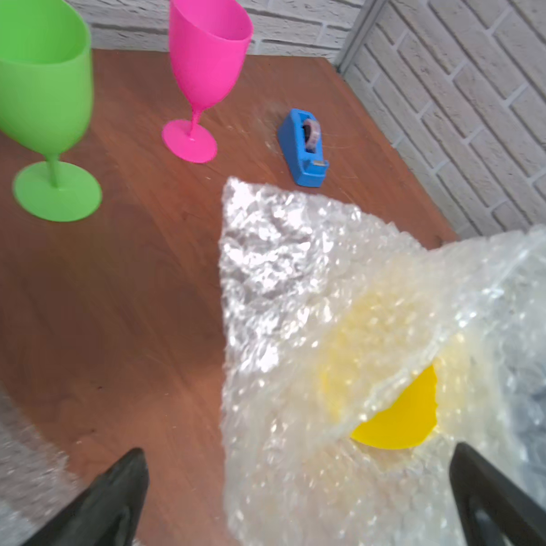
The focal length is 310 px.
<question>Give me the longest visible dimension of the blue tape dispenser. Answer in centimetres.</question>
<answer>12.3 cm</answer>
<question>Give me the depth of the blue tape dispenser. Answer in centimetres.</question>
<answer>49.4 cm</answer>
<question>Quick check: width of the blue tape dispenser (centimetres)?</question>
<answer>6.4 cm</answer>
